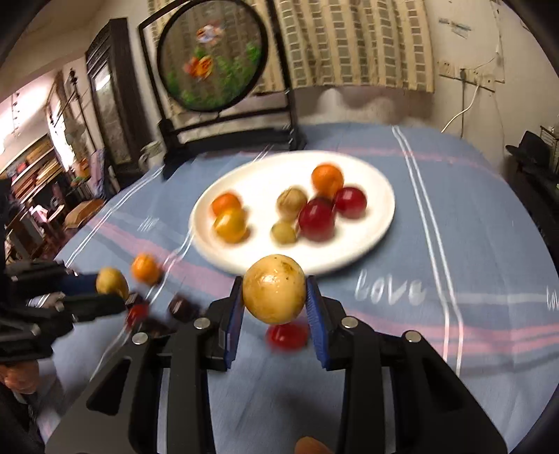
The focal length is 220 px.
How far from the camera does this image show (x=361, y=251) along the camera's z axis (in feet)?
0.56

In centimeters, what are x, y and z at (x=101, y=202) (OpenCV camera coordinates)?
(-155.9, -22.8, 142.6)

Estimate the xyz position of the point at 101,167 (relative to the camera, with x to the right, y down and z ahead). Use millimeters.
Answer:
(-1541, -535, 1359)

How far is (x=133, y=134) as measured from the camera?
1.18 meters

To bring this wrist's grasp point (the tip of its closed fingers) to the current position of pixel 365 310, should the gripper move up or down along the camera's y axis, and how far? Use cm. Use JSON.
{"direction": "down", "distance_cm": 3.2}

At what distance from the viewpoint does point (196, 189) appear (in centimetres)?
38.7

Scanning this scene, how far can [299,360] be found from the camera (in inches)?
5.56

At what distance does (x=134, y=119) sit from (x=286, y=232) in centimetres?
159.1

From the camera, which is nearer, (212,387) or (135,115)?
(212,387)

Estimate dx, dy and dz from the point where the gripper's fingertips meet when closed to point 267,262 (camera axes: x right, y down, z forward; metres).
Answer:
(-0.006, -0.018, -0.015)

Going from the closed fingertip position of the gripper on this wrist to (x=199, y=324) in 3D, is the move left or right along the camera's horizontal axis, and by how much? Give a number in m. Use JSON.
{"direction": "left", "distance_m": 0.032}

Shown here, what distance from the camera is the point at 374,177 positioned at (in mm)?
263

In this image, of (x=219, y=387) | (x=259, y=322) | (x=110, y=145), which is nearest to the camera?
(x=219, y=387)

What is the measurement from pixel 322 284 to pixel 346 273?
0.03 metres

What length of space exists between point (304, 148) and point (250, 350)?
393mm

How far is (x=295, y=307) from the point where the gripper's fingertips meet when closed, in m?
0.03

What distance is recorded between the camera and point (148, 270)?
21.4 centimetres

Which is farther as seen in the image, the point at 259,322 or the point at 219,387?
the point at 259,322

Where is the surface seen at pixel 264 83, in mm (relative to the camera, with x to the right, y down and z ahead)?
(-55, -639, 790)

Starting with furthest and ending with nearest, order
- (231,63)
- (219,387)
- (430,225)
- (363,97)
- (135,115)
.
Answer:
(135,115), (363,97), (231,63), (430,225), (219,387)

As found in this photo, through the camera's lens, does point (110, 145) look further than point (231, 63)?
Yes

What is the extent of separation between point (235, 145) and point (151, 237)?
287 millimetres

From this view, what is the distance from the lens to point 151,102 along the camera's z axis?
46.17 inches

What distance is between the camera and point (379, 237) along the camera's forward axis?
0.585 ft

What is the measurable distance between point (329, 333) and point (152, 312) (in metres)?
0.21

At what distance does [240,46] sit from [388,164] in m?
0.36

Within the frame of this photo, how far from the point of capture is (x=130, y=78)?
0.99 metres
